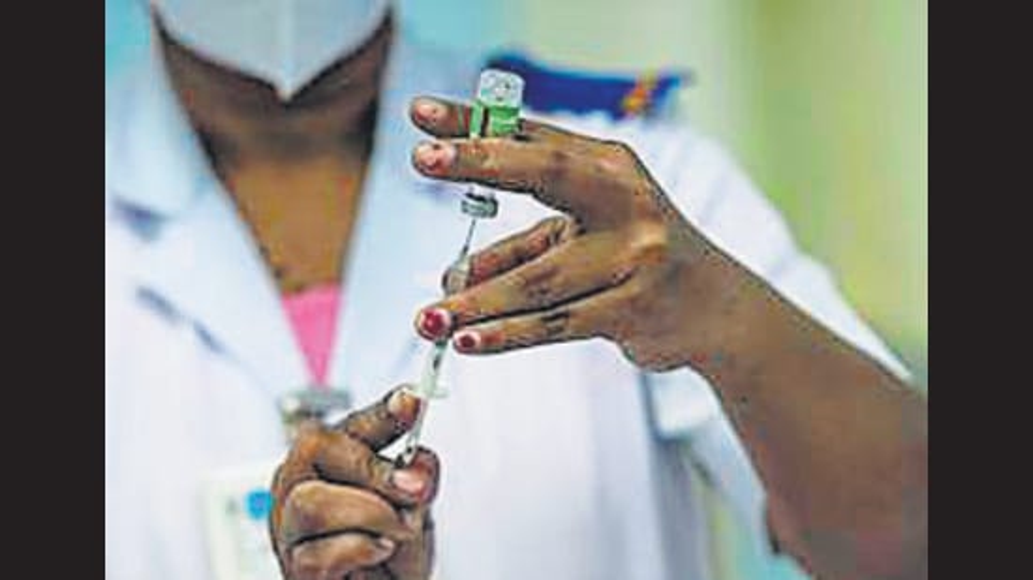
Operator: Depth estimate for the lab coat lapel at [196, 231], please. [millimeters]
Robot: roughly 1175 millimetres
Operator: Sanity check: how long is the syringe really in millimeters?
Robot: roughly 154 millimetres
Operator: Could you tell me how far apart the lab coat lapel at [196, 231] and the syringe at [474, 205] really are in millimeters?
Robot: roughly 208 millimetres
